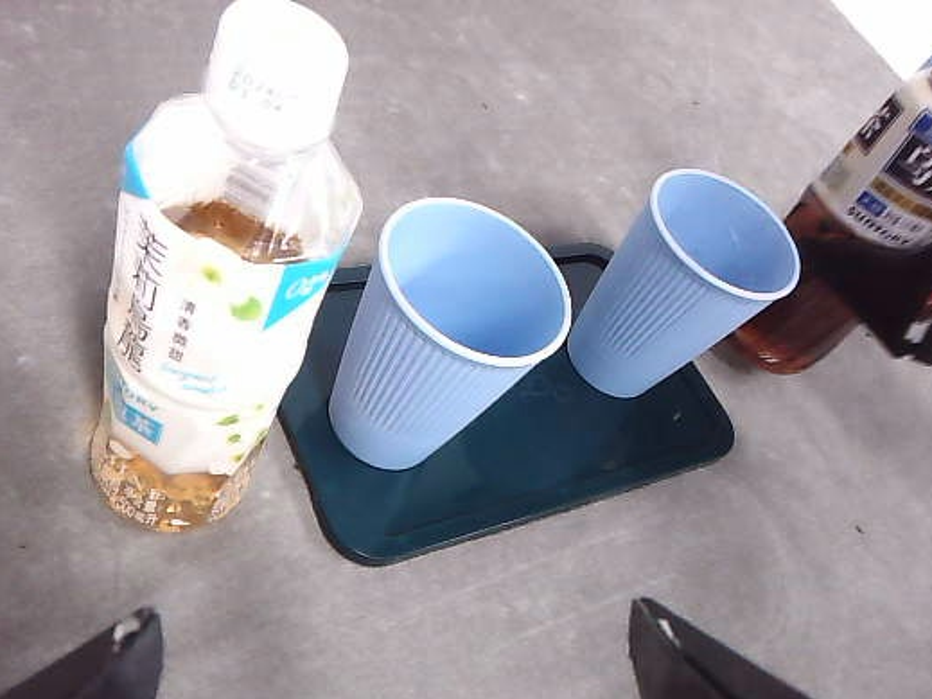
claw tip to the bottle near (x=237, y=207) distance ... 12.5 cm.
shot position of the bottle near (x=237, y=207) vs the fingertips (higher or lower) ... Higher.
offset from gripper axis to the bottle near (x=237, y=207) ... Left: 4.1 cm and up: 5.2 cm.
